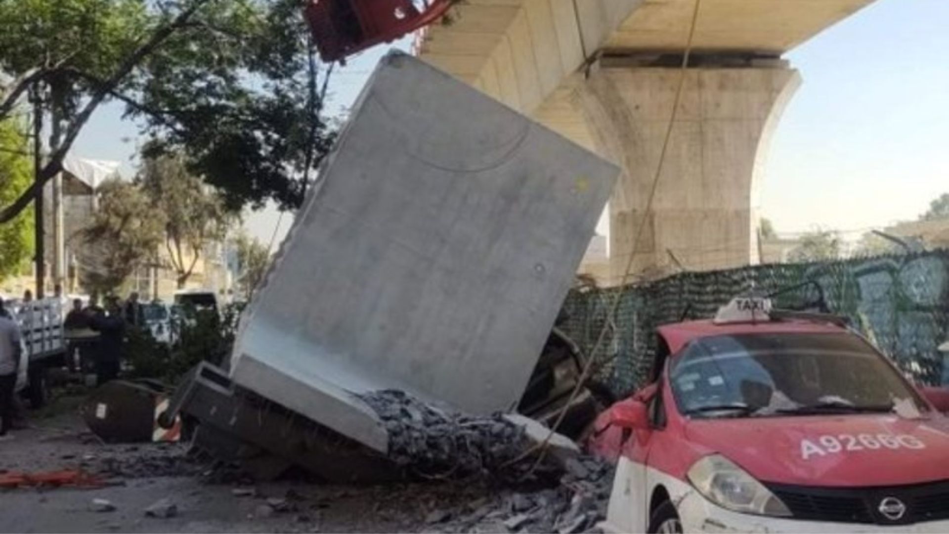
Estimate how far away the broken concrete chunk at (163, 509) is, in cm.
960.9
